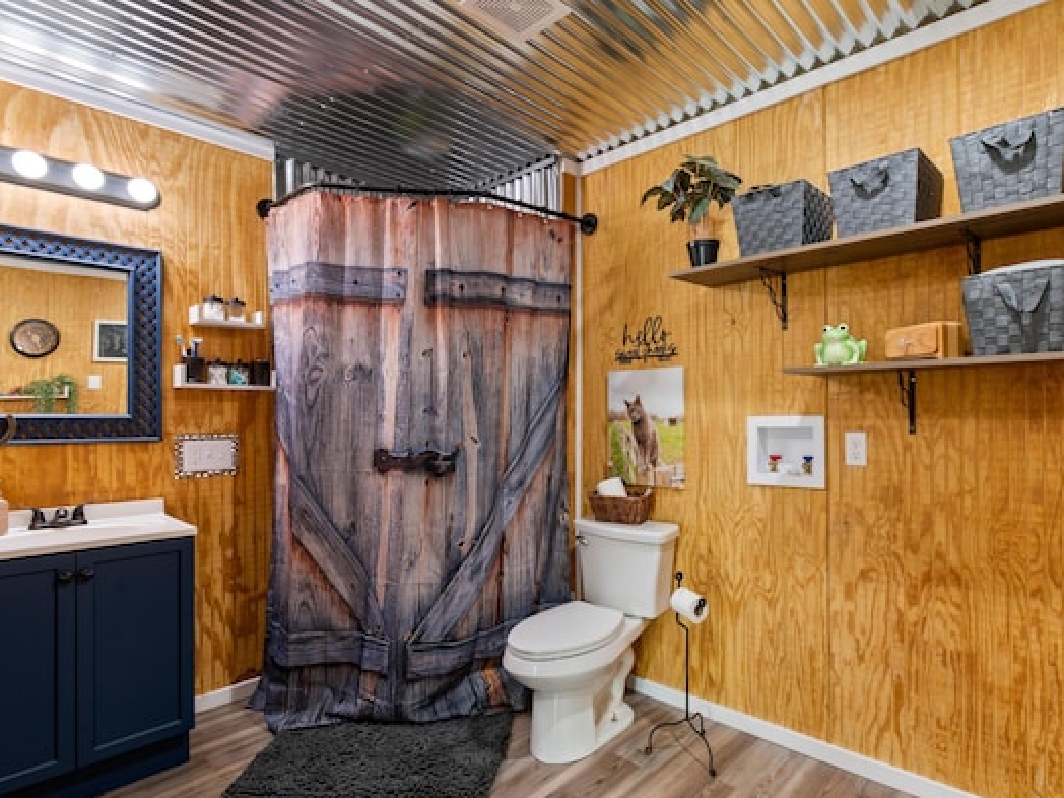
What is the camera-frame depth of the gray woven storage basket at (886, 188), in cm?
186.9
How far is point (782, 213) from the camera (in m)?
2.104
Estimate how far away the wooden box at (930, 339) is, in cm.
181.6
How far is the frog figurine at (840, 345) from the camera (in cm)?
200.6
